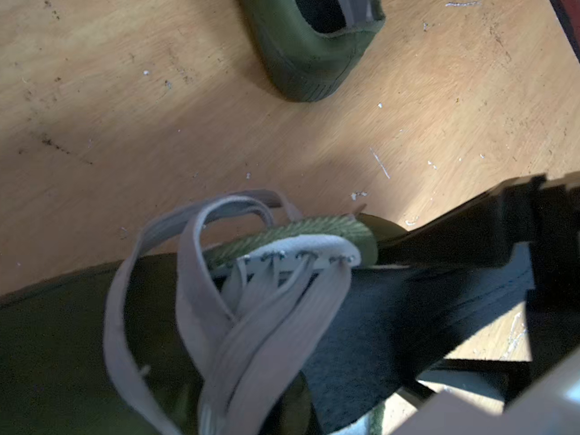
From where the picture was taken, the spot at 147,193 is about 19 cm away.
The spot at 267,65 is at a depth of 22 cm.
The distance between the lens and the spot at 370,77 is 28 cm.
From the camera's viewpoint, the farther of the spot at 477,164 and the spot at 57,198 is the spot at 477,164.
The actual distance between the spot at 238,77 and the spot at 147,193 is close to 10 cm.
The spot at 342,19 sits 22 cm from the camera.
